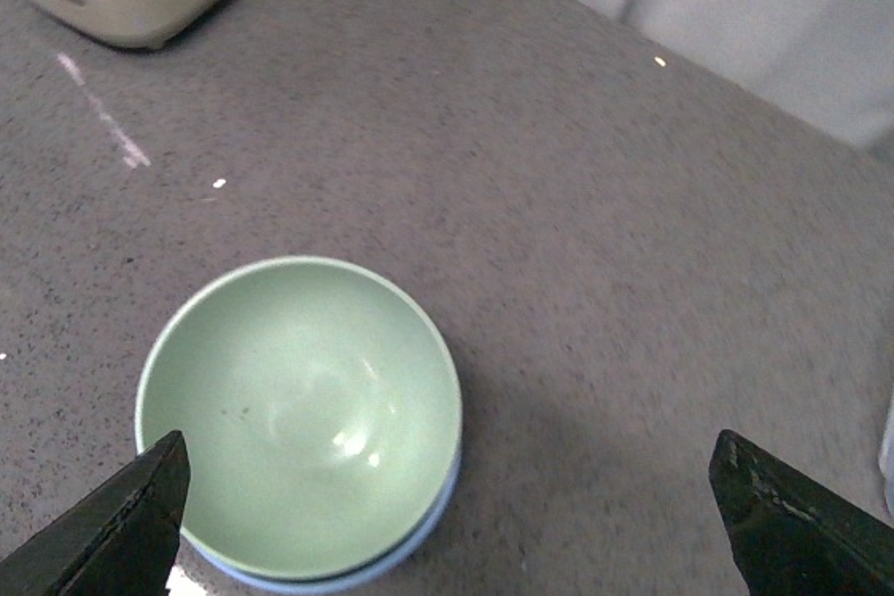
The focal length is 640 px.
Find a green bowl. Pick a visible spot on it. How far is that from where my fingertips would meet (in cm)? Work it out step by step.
Where the fingertips would meet: at (435, 447), depth ≈ 10.0 cm
Green bowl: at (306, 377), depth ≈ 32.5 cm
Forward = object depth − fingertip depth = 32.5 − 10.0 = 22.5 cm
Right of the fingertips ≈ -4.9 cm
Down from the fingertips ≈ 1.5 cm
Total distance = √(forward² + right² + down²) = √(22.5² + (-4.9)² + 1.5²) = 23.1 cm
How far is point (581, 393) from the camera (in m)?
0.350
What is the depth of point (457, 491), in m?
0.328
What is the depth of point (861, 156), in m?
0.420
